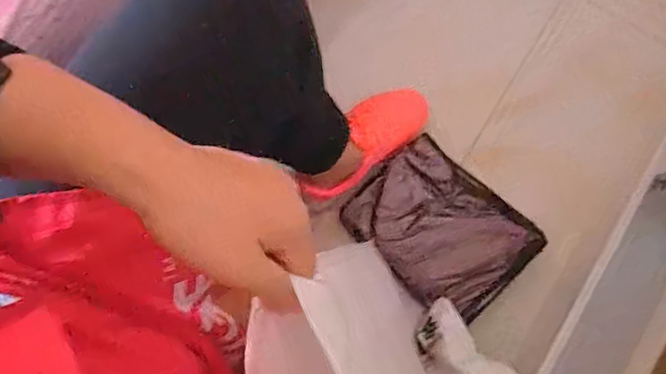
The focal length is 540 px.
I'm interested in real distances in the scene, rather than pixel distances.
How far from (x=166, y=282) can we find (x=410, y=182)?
43.3 centimetres

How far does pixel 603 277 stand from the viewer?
2.232 feet

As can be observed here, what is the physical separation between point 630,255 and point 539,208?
13.2cm

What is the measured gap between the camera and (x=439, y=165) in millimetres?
781

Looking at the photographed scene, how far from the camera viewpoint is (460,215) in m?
0.764

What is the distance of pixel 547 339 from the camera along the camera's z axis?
2.272 feet

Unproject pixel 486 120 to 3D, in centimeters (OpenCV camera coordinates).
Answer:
(23.4, -10.1, 82.5)

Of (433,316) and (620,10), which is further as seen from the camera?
(620,10)

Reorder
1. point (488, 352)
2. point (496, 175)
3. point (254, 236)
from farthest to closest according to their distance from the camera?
1. point (496, 175)
2. point (488, 352)
3. point (254, 236)

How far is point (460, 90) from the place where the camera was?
855 mm

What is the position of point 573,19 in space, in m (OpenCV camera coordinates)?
(0.373, -0.260, 0.837)

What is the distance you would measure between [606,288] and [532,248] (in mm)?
105

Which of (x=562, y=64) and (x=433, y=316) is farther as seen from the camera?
(x=562, y=64)

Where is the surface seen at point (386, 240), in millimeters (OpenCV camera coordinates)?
(76, 76, 772)

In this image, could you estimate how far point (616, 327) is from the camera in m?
0.652

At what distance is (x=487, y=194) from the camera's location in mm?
779

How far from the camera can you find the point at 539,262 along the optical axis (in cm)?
73.7

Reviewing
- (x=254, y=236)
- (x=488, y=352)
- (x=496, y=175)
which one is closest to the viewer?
(x=254, y=236)

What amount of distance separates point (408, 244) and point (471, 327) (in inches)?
5.59

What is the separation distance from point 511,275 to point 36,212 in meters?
0.592

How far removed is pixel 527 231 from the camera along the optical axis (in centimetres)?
74.8

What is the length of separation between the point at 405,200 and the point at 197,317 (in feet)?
1.321

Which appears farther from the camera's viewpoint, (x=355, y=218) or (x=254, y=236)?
(x=355, y=218)
